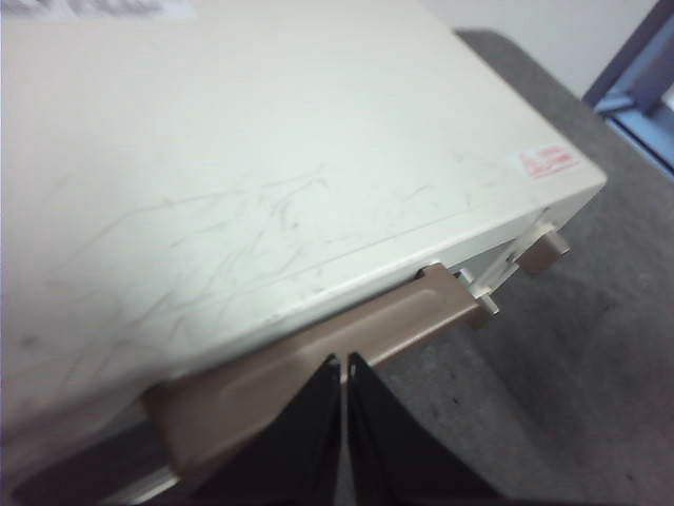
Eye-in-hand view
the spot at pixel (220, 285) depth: 16.2 centimeters
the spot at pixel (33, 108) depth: 18.7 centimeters
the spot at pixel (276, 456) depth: 7.5 centimeters
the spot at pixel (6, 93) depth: 18.8 centimeters
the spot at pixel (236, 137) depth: 21.0 centimeters
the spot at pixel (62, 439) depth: 13.9 centimeters
